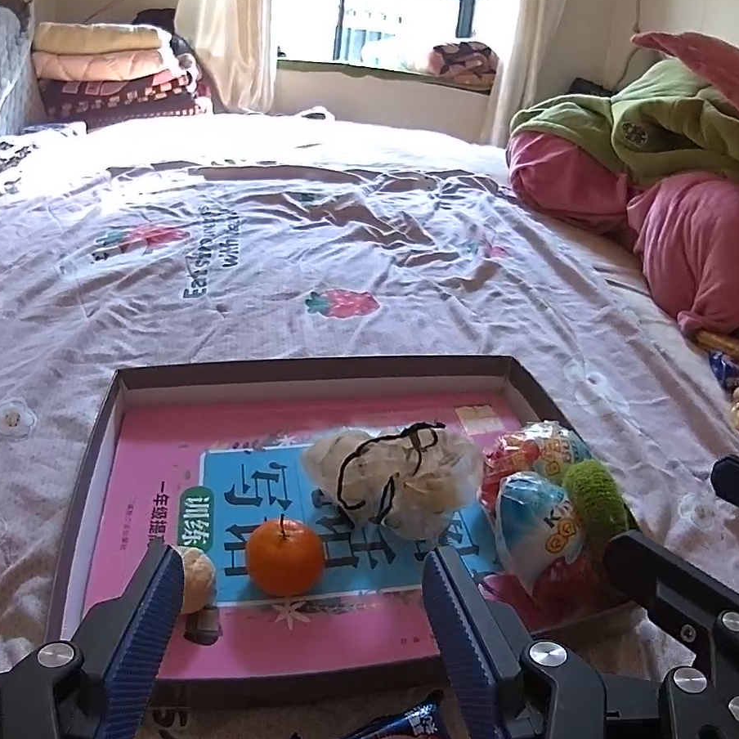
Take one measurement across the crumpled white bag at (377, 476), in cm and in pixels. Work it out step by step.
True size ~ 9.0 cm
Opposite edges: (303, 466), (478, 490)
Apparent size = sqrt((478 - 303)**2 + (490 - 466)**2) = 177 px
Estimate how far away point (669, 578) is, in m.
0.107
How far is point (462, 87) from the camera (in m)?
2.368
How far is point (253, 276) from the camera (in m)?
0.507
